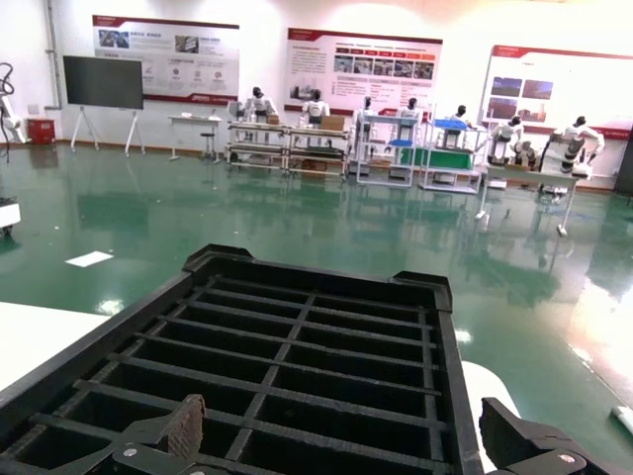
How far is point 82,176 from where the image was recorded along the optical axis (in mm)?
5126

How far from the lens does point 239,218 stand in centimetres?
398.8

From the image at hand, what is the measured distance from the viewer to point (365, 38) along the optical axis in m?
6.186

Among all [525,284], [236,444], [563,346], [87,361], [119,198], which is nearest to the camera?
[236,444]

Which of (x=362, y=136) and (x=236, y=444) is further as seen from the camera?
(x=362, y=136)

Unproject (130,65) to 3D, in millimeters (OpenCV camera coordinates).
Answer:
(-3136, -2899, 6388)

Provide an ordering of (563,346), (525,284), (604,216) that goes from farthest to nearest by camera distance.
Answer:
(604,216) → (525,284) → (563,346)

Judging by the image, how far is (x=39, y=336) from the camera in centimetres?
57.0

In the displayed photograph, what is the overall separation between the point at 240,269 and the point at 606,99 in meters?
7.372

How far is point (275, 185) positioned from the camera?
5.606m

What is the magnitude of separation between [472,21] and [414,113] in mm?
1690

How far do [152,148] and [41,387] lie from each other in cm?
751.1

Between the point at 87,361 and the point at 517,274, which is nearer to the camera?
the point at 87,361

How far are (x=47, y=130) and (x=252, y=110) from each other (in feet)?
12.030

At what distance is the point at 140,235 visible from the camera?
10.763 ft

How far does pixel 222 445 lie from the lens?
0.295 meters

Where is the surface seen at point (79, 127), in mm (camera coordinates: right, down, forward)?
(-4294, -2028, 6896)

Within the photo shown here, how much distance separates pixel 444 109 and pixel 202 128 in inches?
160.96

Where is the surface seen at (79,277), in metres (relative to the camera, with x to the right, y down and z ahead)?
(-1.515, 0.238, 2.437)

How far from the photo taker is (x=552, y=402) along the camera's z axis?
1669 millimetres

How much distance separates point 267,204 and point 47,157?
4044 millimetres

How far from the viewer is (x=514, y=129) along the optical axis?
17.559ft

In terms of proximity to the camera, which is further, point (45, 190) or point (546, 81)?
point (546, 81)
